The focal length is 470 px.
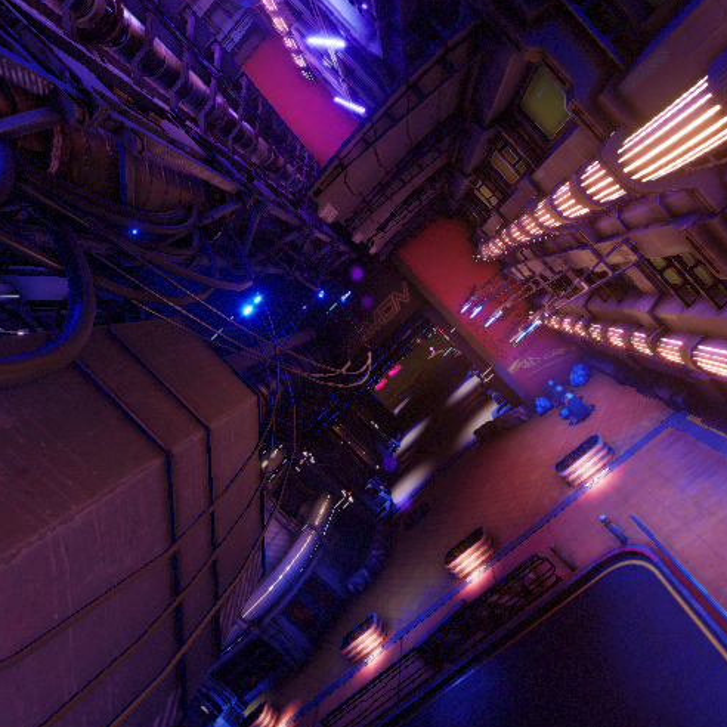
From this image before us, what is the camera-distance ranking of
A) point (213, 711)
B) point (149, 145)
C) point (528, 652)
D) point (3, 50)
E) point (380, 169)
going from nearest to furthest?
point (3, 50) < point (149, 145) < point (380, 169) < point (528, 652) < point (213, 711)

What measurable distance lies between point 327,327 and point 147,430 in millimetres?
23214

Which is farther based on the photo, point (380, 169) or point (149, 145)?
point (380, 169)

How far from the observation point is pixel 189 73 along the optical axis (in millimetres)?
12052

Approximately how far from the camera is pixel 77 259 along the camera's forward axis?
4.57m

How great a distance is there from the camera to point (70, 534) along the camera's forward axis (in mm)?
5567

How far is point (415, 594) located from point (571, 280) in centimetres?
1549

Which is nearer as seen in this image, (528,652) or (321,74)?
(528,652)

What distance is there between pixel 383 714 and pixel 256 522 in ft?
33.4

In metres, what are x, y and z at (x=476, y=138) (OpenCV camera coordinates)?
(3.02, -5.97, 12.58)

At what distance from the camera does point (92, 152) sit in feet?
21.5

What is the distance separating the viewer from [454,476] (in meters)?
29.6

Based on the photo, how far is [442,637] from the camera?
54.4ft

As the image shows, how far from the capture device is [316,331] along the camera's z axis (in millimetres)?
29132

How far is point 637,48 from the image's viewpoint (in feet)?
21.2

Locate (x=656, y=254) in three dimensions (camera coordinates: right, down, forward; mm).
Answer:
(5979, -2200, 9481)

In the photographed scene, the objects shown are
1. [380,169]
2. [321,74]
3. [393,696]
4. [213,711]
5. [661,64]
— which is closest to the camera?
[661,64]

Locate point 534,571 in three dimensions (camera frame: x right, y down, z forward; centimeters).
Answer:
(589, 716, 1598)

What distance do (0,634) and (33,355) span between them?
11.0 ft

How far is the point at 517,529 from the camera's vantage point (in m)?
19.3

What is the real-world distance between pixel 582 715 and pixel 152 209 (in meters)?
14.6

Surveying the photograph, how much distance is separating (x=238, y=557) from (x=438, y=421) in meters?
34.5

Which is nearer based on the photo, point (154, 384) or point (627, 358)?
point (154, 384)
